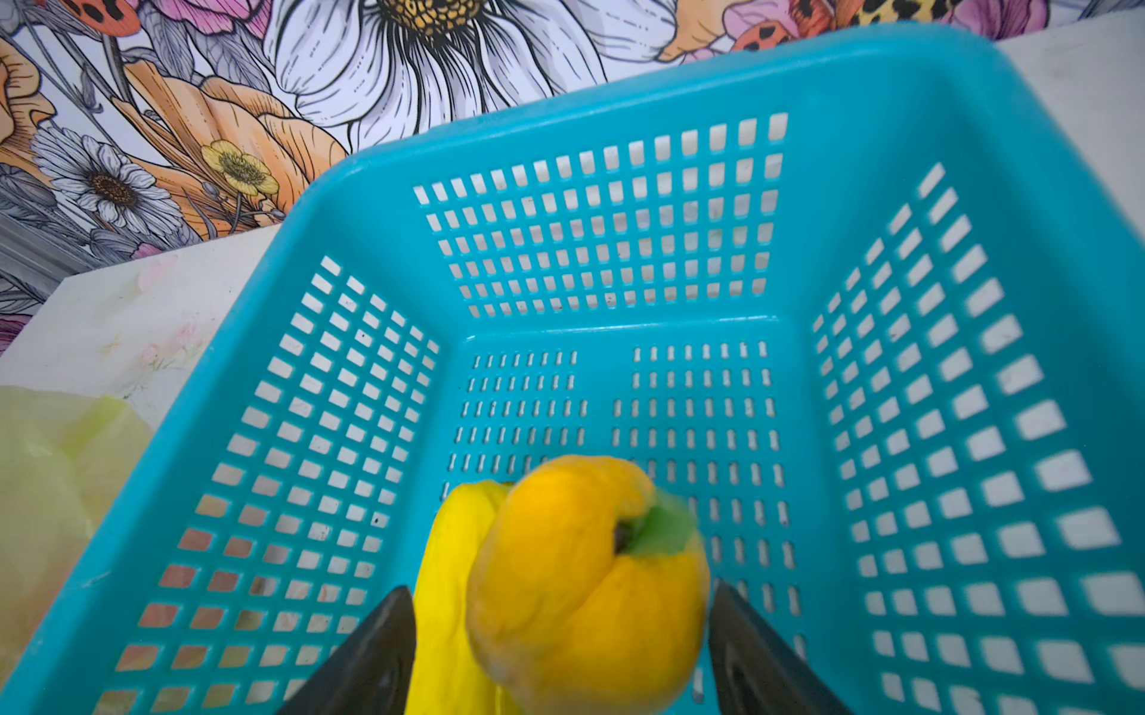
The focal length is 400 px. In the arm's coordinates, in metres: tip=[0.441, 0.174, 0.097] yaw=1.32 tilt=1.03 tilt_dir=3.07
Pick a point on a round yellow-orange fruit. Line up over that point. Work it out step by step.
Round yellow-orange fruit: at (589, 576)
Going straight down, the gripper lands at: (556, 608)
Error right in the image ≈ 0.010 m
Error up in the image ≈ 0.005 m
Image right, in the arm's axes = (cos(yaw), sin(yaw)) = (cos(1.32), sin(1.32)) = (0.248, 0.969)
Image up, in the arm's axes = (-sin(yaw), cos(yaw)) = (-0.969, 0.248)
Move = error right × image right + error up × image up = 0.010 × (0.248, 0.969) + 0.005 × (-0.969, 0.248) = (-0.002, 0.011) m
New position = tip + move = (0.441, 0.174) + (-0.002, 0.011) = (0.439, 0.185) m
Distance to move = √((-0.002)² + 0.011²) = 0.011 m
Already lined up (within 0.02 m)? 0.011 < 0.02, so yes
